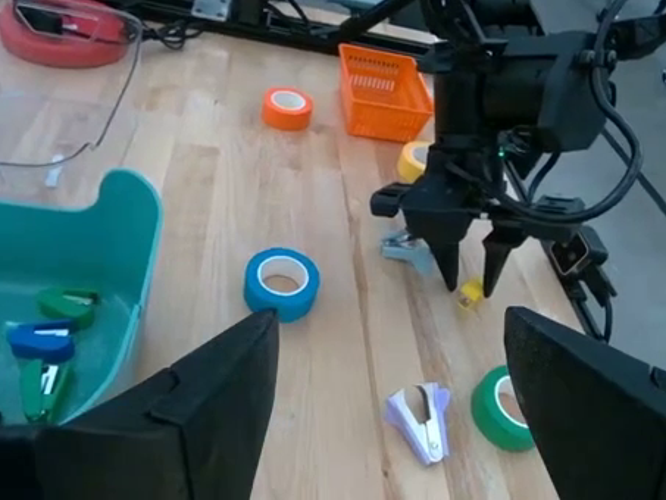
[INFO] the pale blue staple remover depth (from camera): 46.1 cm
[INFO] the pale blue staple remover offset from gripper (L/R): Right by 4.9 cm
